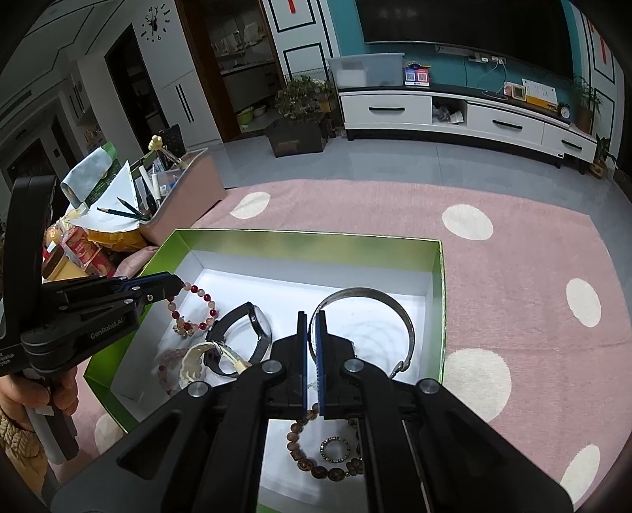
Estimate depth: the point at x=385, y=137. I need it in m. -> 1.49 meters from the camera.
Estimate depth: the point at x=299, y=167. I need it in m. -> 1.45 meters from the camera.
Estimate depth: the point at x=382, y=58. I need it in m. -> 1.06 meters from the camera.
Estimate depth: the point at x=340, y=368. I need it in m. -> 0.08 meters from the camera.
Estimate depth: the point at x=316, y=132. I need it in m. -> 1.44 meters from the camera.
